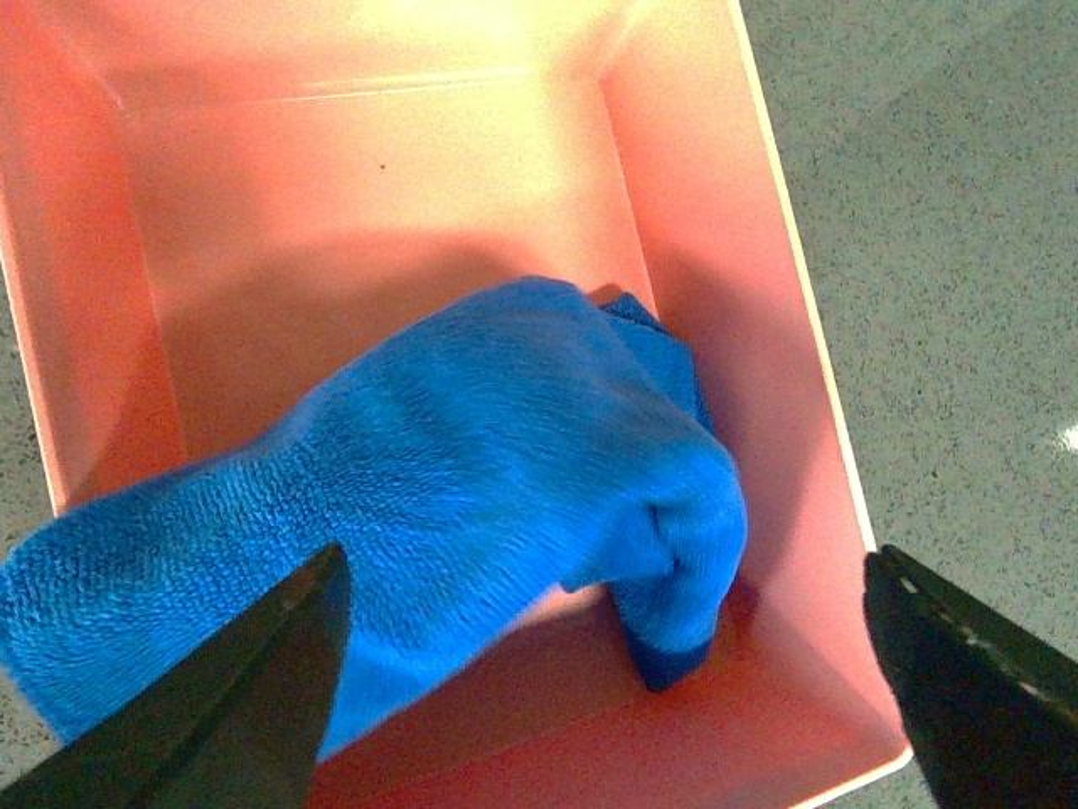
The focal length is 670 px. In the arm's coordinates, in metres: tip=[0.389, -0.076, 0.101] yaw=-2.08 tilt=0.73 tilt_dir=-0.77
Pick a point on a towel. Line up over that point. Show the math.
Towel: at (457, 487)
Going straight down, the gripper lands at: (498, 549)
Offset right in the image: about -0.012 m
Offset up in the image: about 0.015 m
Image right, in the arm's axes = (cos(yaw), sin(yaw)) = (cos(-2.08), sin(-2.08)) = (-0.487, -0.873)
Image up, in the arm's axes = (-sin(yaw), cos(yaw)) = (0.873, -0.487)
Move = offset right * image right + offset up * image up = -0.012 * (-0.487, -0.873) + 0.015 * (0.873, -0.487) = (0.019, 0.003) m
Goal = tip + move = (0.389, -0.076) + (0.019, 0.003) = (0.408, -0.073) m
Distance to move = sqrt(0.019^2 + 0.003^2) = 0.019 m
Lined up before moving (within 0.02 m)? 0.019 < 0.02, so yes
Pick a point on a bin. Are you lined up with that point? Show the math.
Bin: at (706, 221)
Going straight down, the gripper lands at: (498, 549)
Offset right in the image: about 0.091 m
Offset up in the image: about 0.129 m
Image right, in the arm's axes = (cos(yaw), sin(yaw)) = (cos(-2.08), sin(-2.08)) = (-0.487, -0.873)
Image up, in the arm's axes = (-sin(yaw), cos(yaw)) = (0.873, -0.487)
Move = offset right * image right + offset up * image up = 0.091 * (-0.487, -0.873) + 0.129 * (0.873, -0.487) = (0.068, -0.142) m
Goal = tip + move = (0.389, -0.076) + (0.068, -0.142) = (0.457, -0.218) m
Distance to move = sqrt(0.068^2 + (-0.142)^2) = 0.157 m
Lined up (within 0.02 m)? 0.157 >= 0.02, so no
